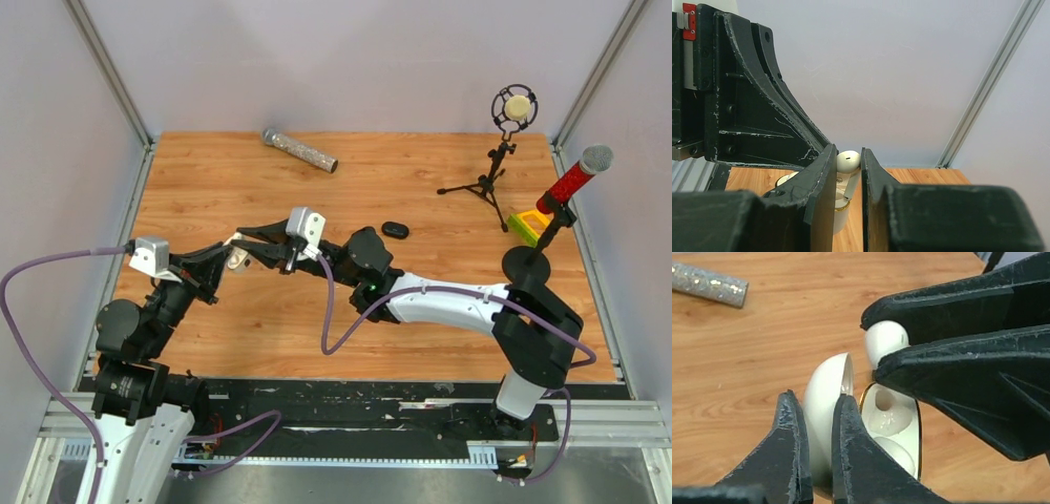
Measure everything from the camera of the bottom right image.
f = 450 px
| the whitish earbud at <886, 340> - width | 14 millimeters. |
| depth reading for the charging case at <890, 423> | 154 millimeters. |
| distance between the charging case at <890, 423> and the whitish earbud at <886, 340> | 31 millimeters. |
